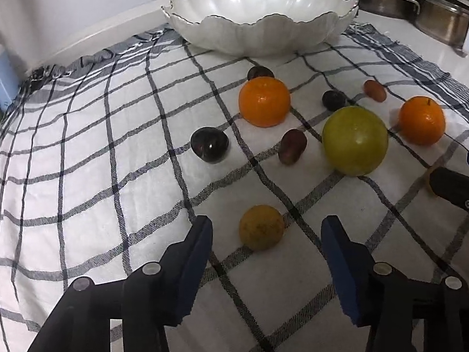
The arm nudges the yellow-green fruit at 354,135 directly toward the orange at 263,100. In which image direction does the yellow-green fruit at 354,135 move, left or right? Left.
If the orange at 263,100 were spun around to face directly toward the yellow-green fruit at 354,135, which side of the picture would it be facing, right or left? Right.
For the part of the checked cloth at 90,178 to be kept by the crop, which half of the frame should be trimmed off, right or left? Right.
